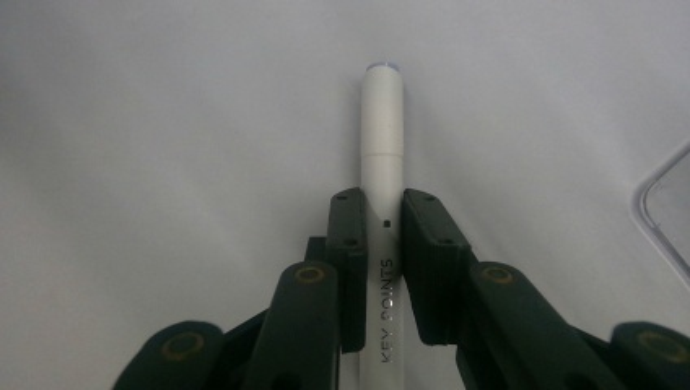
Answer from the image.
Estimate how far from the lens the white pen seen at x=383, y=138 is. 91 millimetres
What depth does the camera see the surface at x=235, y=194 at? 110 millimetres
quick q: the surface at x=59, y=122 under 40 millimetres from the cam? Nope
